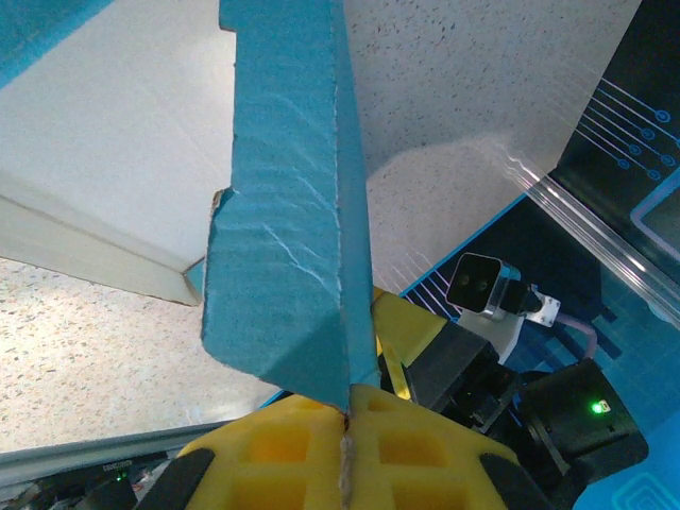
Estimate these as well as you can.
In terms of distance from the camera, does the surface at [392, 158] exceed the surface at [408, 472]?
(A) Yes (B) No
A
What's the z-distance of the surface at [408, 390] from the camera?
(A) 0.224 m (B) 0.416 m
A
Camera-to-surface at [470, 392] range?
(A) 0.531 m (B) 0.244 m (C) 0.112 m (D) 0.052 m
B
Determine the distance from the surface at [408, 472] to the surface at [499, 49].
(A) 1.198 m (B) 0.642 m (C) 0.184 m (D) 0.344 m
D
Is it the surface at [420, 426] or the surface at [499, 49] that's farther from the camera?
(A) the surface at [499, 49] (B) the surface at [420, 426]
A
